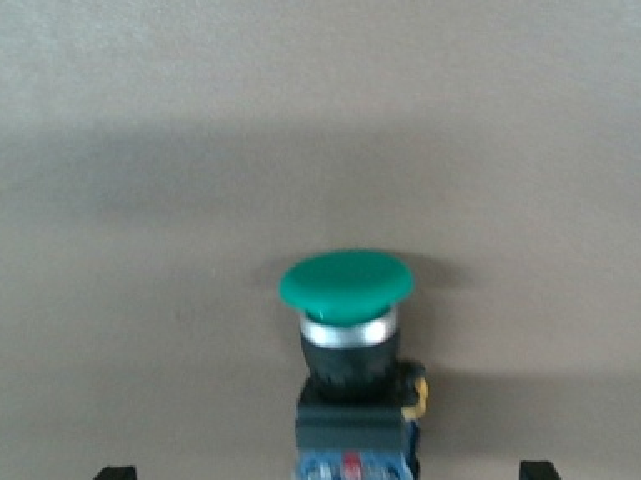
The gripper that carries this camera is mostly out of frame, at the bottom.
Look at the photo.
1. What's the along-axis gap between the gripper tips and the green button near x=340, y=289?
2 cm in the pointing direction.
